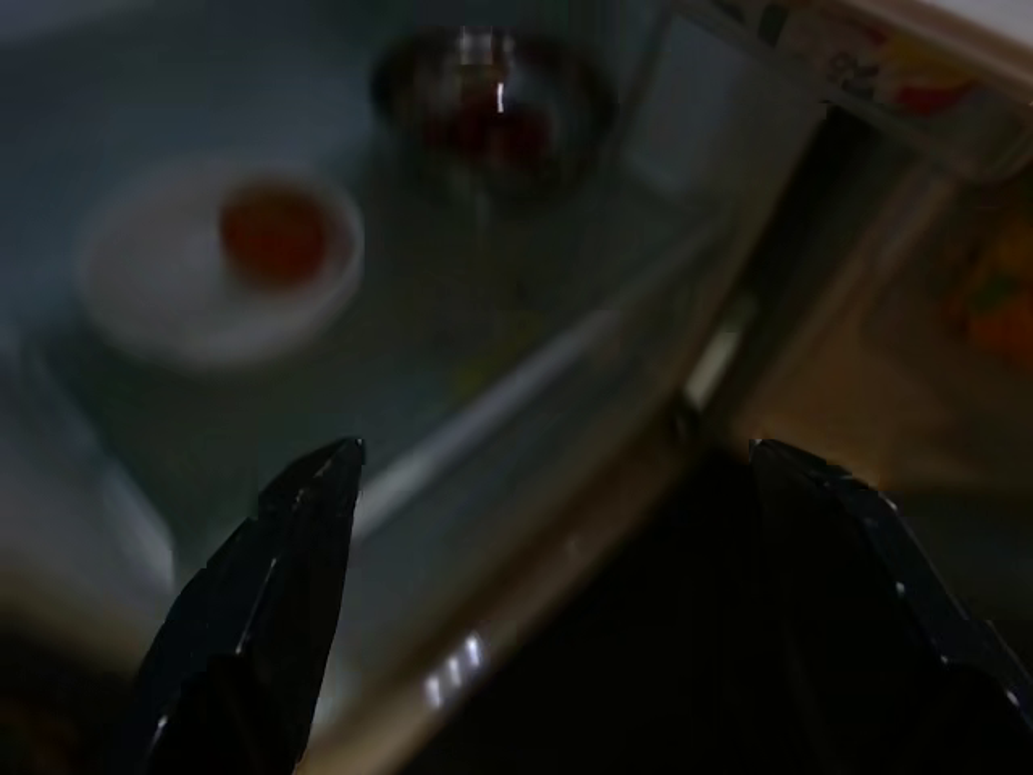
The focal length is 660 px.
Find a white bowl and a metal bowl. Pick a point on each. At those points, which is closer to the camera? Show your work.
White bowl: at (231, 318), depth ~ 38.5 cm
Metal bowl: at (501, 113), depth ~ 51.8 cm
Compare the depths: 38.5 < 51.8
Answer: white bowl
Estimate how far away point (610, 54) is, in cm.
51.6
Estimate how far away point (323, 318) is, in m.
0.40
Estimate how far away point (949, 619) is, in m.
0.07
